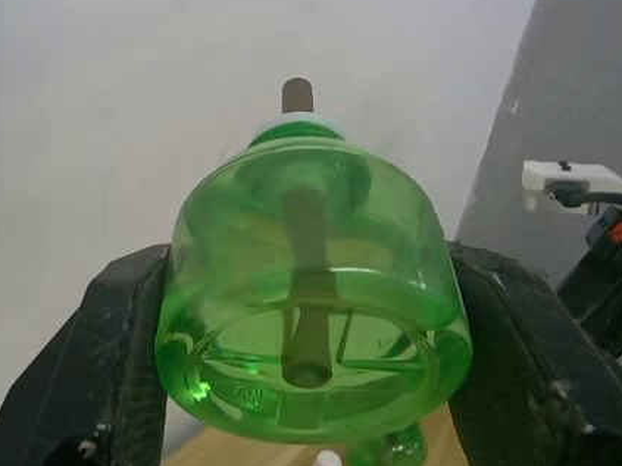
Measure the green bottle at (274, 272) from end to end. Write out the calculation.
Actual size ≈ 4.8 cm
Opposite edges: (190, 195), (427, 413)
Size in the image = √((427 - 190)² + (413 - 195)²) = 322 px
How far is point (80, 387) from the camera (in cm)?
6.2
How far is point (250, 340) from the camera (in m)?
0.077
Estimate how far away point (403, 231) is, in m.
0.080
